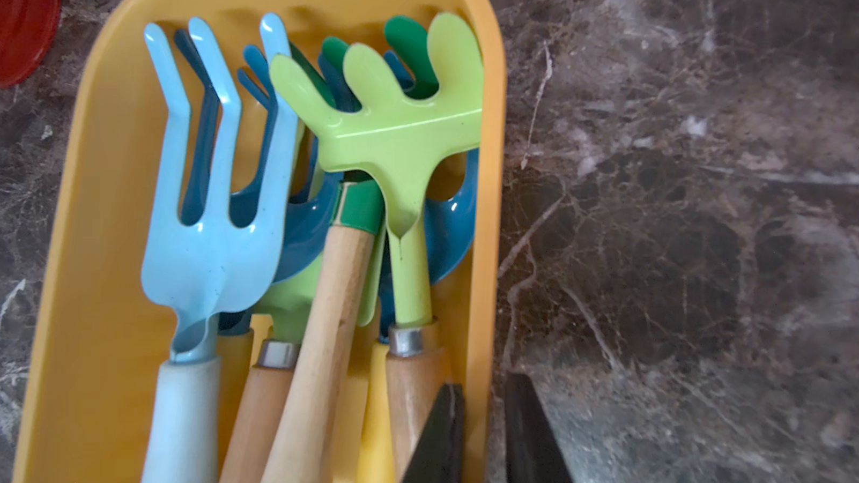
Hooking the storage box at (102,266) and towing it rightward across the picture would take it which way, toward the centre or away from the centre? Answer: toward the centre
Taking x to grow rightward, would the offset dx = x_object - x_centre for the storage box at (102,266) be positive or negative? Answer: negative
